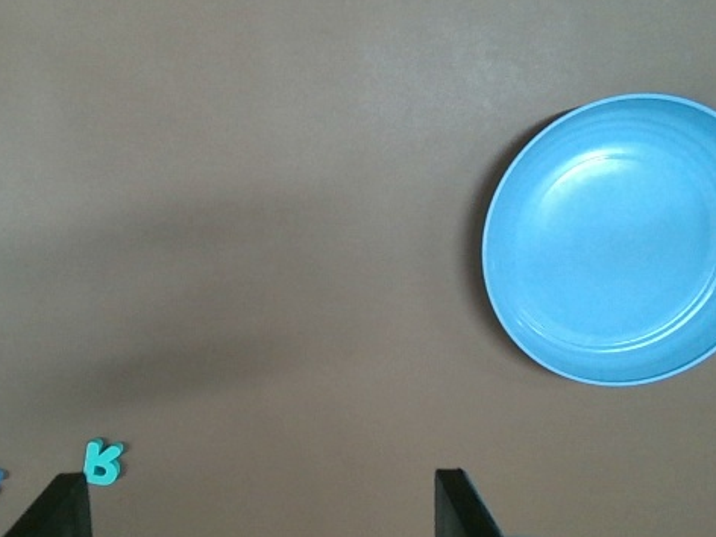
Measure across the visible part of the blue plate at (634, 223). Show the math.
True size ≈ 19.6 cm
Edge pixels: (631, 96), (631, 384)
Size in pixels = 384 - 96 = 288 px
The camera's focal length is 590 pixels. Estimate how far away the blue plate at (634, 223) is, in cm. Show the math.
Distance = focal length · true size / size in pixels = 590 · 19.6 / 288 = 40.2 cm
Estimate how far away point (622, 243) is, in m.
0.407
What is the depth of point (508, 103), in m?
0.397
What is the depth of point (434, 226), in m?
0.413
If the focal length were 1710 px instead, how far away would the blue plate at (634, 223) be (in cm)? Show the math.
Distance = focal length · true size / size in pixels = 1710 · 19.6 / 288 = 116.4 cm
